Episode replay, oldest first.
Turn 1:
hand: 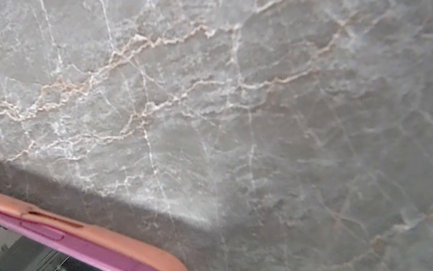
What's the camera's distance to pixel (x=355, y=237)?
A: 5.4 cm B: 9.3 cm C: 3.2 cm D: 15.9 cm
B
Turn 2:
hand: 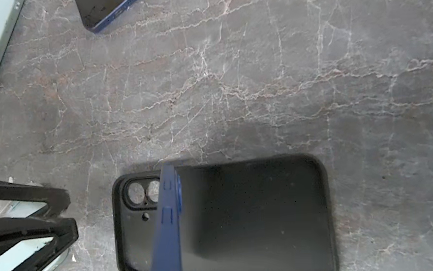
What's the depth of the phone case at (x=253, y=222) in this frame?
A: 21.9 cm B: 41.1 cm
A
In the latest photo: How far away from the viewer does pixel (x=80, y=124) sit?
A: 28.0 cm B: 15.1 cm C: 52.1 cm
A
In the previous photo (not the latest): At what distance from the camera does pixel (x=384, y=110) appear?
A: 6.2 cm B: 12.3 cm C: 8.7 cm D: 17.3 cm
C
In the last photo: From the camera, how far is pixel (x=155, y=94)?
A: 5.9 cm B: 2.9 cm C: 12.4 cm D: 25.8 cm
D
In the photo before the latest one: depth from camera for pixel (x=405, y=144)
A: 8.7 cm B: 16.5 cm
A
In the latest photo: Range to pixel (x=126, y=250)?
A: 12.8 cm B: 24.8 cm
B
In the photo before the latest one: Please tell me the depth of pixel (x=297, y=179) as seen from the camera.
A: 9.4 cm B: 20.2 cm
A
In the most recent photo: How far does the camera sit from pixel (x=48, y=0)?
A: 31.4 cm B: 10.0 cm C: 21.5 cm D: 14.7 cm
A
